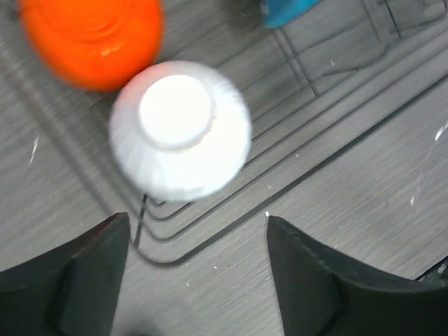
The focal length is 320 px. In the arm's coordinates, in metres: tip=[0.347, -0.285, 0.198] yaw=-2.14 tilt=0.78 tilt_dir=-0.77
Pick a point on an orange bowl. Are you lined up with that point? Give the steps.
Orange bowl: pixel (93, 37)
Where the gripper would land if it went straight down: (172, 190)
Offset right in the image ≈ -0.053 m
Offset up in the image ≈ 0.106 m
Image right, in the arm's axes = (cos(yaw), sin(yaw)) = (cos(-2.14), sin(-2.14)) = (-0.539, -0.842)
Image up, in the arm's axes = (-sin(yaw), cos(yaw)) = (0.842, -0.539)
Move = offset right × image right + offset up × image up = -0.053 × (-0.539, -0.842) + 0.106 × (0.842, -0.539) = (0.118, -0.013) m
New position = tip + move = (0.347, -0.285) + (0.118, -0.013) = (0.465, -0.298) m
Distance to move = √(0.118² + (-0.013)²) = 0.119 m
Lined up (within 0.02 m)? 0.119 ≥ 0.02, so no
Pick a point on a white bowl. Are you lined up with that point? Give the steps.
White bowl: pixel (181, 117)
Where the gripper would land if it went straight down: (172, 190)
Offset right in the image ≈ 0.006 m
Offset up in the image ≈ 0.052 m
Image right, in the arm's axes = (cos(yaw), sin(yaw)) = (cos(-2.14), sin(-2.14)) = (-0.539, -0.842)
Image up, in the arm's axes = (-sin(yaw), cos(yaw)) = (0.842, -0.539)
Move = offset right × image right + offset up × image up = 0.006 × (-0.539, -0.842) + 0.052 × (0.842, -0.539) = (0.041, -0.033) m
New position = tip + move = (0.347, -0.285) + (0.041, -0.033) = (0.388, -0.318) m
Distance to move = √(0.041² + (-0.033)²) = 0.053 m
Lined up (within 0.02 m)? 0.053 ≥ 0.02, so no
